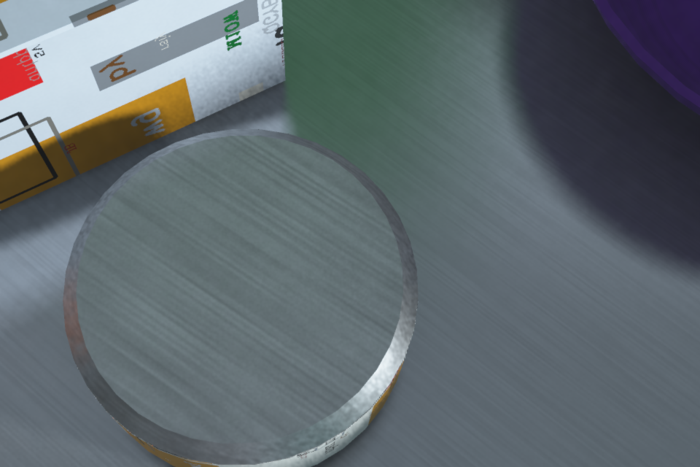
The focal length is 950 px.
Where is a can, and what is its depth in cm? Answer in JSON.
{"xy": [241, 300], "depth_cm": 22.2}
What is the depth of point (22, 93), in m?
0.226
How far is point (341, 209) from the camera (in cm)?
23.2
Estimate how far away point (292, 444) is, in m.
0.212
